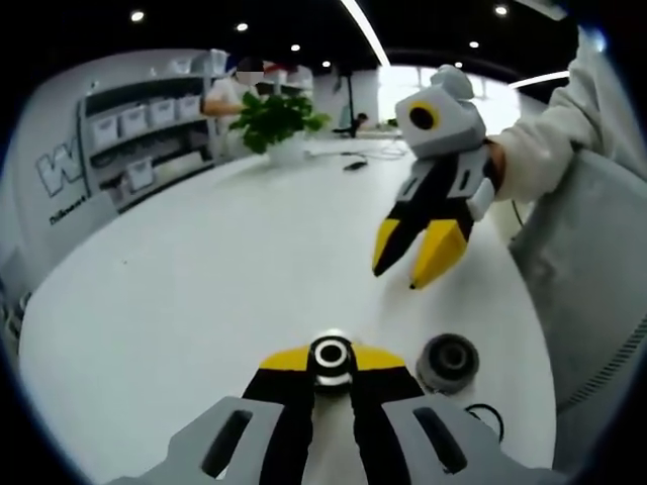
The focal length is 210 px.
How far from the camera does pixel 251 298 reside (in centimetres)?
19.0

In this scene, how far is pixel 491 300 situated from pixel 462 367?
100 mm

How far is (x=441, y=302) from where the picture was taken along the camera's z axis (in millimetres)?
170

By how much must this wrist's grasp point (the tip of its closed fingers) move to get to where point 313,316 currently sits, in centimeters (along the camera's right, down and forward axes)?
(-1.5, -0.2, 5.4)

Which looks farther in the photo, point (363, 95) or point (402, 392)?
point (363, 95)

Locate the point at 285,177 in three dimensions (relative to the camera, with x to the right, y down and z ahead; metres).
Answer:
(-0.124, -0.204, 0.589)

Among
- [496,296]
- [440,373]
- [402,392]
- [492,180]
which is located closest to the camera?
[402,392]

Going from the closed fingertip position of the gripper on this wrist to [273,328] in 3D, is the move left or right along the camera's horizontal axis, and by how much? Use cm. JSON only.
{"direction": "left", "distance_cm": 4.8}

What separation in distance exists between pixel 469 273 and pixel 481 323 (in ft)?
0.233

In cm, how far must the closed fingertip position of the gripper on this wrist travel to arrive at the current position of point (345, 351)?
0.8

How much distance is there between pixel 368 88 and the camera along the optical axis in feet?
12.015

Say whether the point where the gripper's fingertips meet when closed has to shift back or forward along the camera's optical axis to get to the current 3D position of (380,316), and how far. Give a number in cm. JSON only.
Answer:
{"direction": "forward", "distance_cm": 5.0}

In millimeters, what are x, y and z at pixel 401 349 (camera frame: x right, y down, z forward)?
(53, 73, 137)

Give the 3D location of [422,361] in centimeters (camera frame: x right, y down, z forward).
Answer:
(5.8, 7.0, 11.1)

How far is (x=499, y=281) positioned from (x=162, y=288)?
39.4 centimetres

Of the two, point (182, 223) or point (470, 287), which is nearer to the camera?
point (470, 287)

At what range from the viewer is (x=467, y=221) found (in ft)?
0.408

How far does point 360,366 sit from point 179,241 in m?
0.349

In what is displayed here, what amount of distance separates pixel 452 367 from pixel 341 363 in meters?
0.069

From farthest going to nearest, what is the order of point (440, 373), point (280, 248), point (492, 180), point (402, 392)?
point (280, 248) > point (492, 180) > point (440, 373) > point (402, 392)

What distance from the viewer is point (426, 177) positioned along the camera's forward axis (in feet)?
0.573

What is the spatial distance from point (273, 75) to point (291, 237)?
3.614 meters

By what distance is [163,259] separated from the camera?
0.853 feet

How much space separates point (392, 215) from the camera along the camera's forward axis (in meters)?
0.175

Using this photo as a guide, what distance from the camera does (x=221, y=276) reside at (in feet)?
0.723

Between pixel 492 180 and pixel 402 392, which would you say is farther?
pixel 492 180

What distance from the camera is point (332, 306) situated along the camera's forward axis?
0.587 ft
